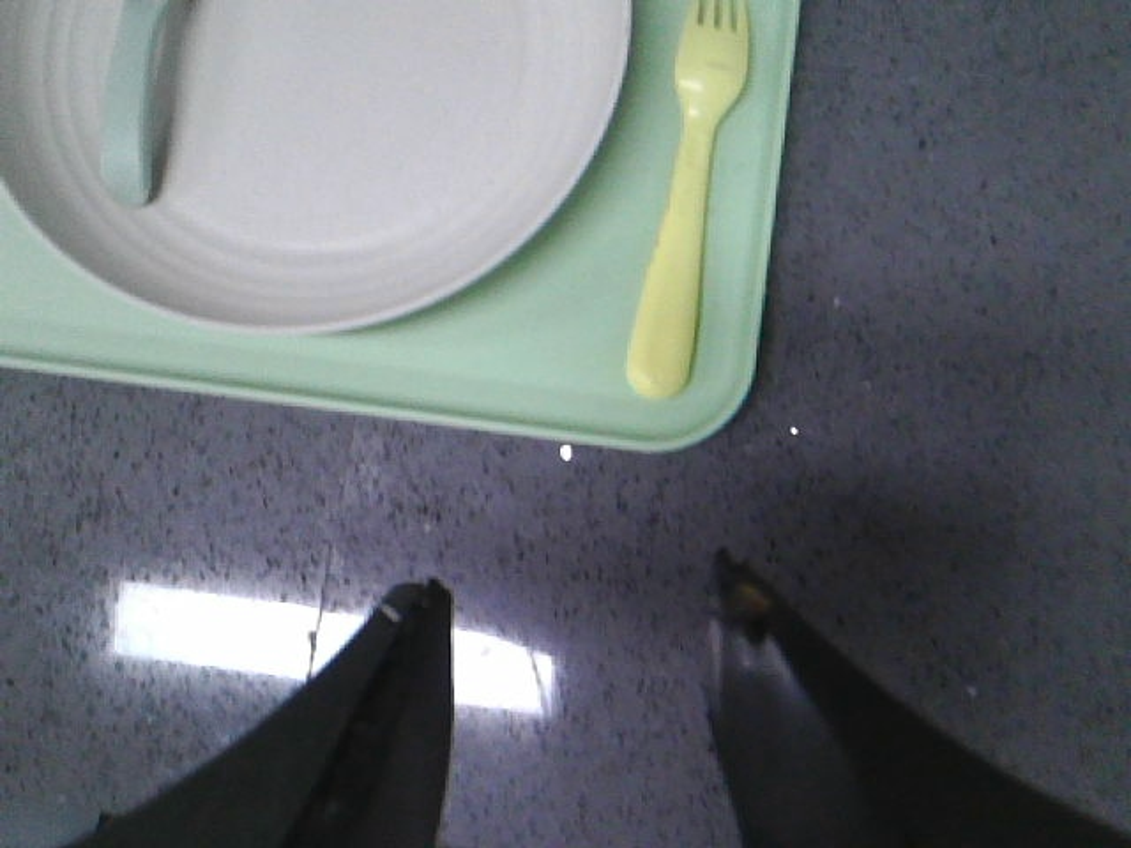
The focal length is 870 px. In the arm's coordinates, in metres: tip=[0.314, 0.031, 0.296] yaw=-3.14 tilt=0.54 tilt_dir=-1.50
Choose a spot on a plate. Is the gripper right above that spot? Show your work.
Plate: pixel (371, 151)
Where the gripper would land: (602, 596)
Error right in the picture ≈ -0.079 m
Error up in the picture ≈ 0.158 m
Picture right, in the arm's axes = (cos(yaw), sin(yaw)) = (cos(-3.14), sin(-3.14)) = (-1.000, -0.002)
Picture up, in the arm's axes = (-sin(yaw), cos(yaw)) = (0.002, -1.000)
Move = error right × picture right + error up × picture up = -0.079 × (-1.000, -0.002) + 0.158 × (0.002, -1.000) = (0.079, -0.158) m
Target = tip + move = (0.314, 0.031) + (0.079, -0.158) = (0.393, -0.127) m
Length of the move = √(0.079² + (-0.158)²) = 0.177 m
Lined up (within 0.02 m)? 0.177 ≥ 0.02, so no
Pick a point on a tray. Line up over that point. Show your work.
Tray: pixel (520, 354)
Where the gripper would land: (602, 596)
Error right in the picture ≈ -0.026 m
Error up in the picture ≈ 0.083 m
Picture right, in the arm's axes = (cos(yaw), sin(yaw)) = (cos(-3.14), sin(-3.14)) = (-1.000, -0.002)
Picture up, in the arm's axes = (-sin(yaw), cos(yaw)) = (0.002, -1.000)
Move = error right × picture right + error up × picture up = -0.026 × (-1.000, -0.002) + 0.083 × (0.002, -1.000) = (0.026, -0.083) m
Target = tip + move = (0.314, 0.031) + (0.026, -0.083) = (0.340, -0.052) m
Length of the move = √(0.026² + (-0.083)²) = 0.087 m
Lined up before moving (within 0.02 m)? 0.087 ≥ 0.02, so no
